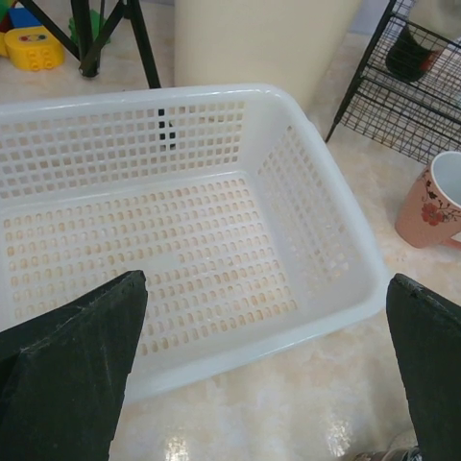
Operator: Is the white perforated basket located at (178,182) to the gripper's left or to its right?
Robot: left
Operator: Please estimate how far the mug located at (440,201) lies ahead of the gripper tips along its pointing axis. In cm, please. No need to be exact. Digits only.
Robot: 21
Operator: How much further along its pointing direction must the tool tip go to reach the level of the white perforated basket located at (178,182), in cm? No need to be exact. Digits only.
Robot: 26
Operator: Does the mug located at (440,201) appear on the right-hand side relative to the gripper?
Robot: Yes
